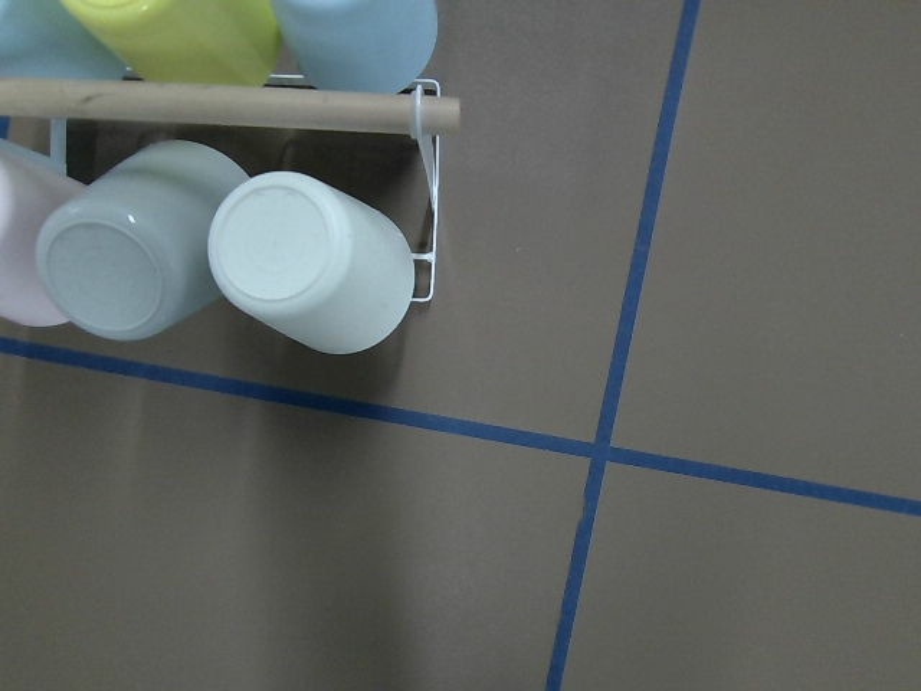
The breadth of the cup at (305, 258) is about 5.9 cm.
